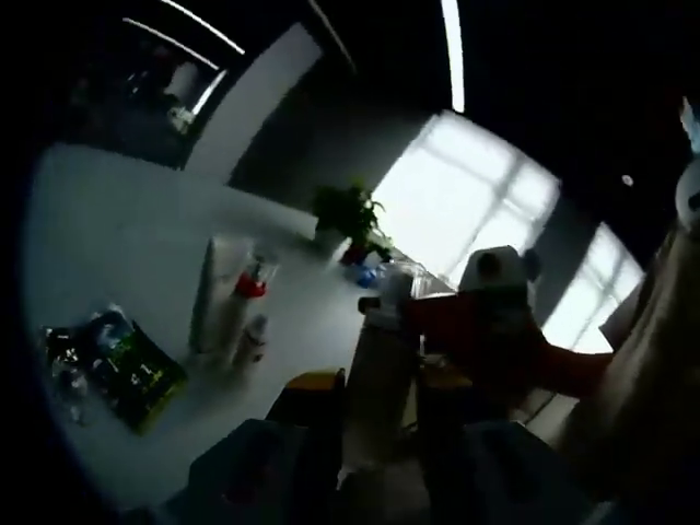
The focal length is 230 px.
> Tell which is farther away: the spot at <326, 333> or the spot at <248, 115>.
spot at <248, 115>
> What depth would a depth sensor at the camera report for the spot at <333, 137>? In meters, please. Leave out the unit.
2.59
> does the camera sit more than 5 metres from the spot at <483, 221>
no
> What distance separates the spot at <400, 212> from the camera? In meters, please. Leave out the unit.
2.42
